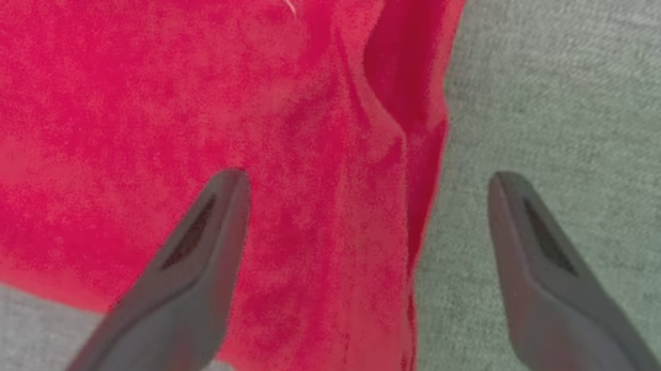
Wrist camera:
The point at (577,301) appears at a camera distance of 80 millimeters.
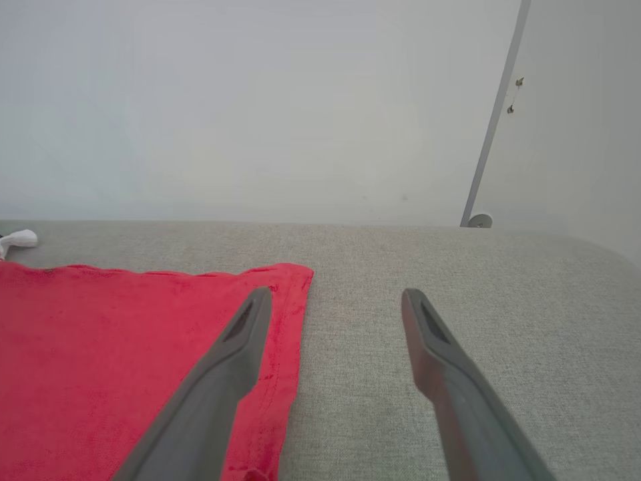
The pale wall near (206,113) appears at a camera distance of 465 millimeters.
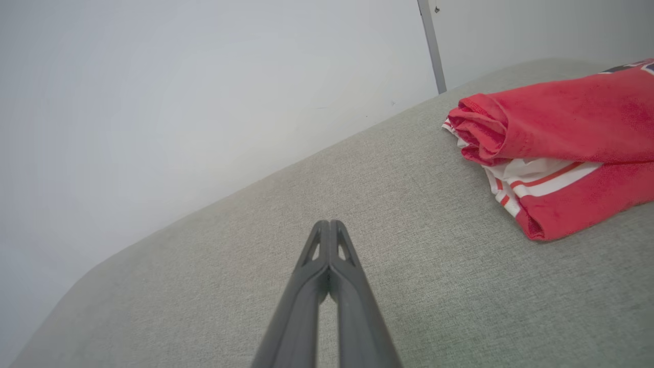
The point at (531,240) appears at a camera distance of 165 millimeters.
